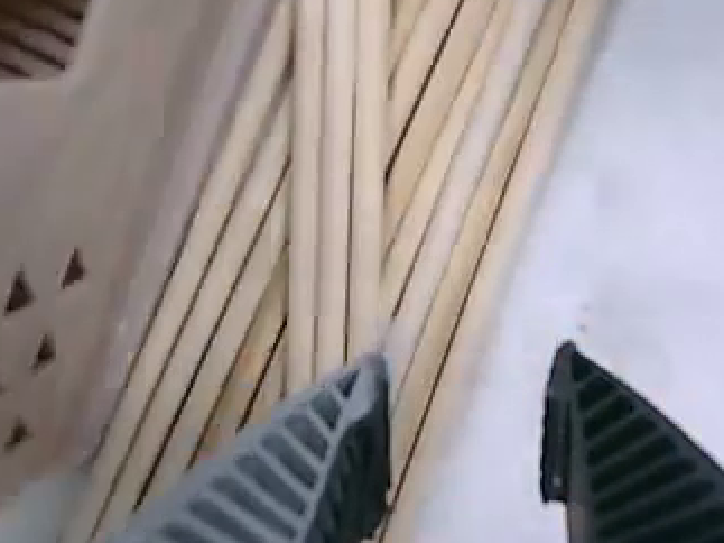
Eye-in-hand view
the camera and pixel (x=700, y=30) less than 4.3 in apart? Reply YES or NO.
NO.

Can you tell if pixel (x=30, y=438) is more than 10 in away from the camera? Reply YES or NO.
NO.

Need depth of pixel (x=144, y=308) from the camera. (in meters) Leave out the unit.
0.206

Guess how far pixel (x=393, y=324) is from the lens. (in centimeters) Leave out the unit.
19.5

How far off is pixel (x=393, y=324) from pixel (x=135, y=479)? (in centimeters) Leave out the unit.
6.4

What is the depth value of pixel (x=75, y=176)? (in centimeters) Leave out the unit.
15.6

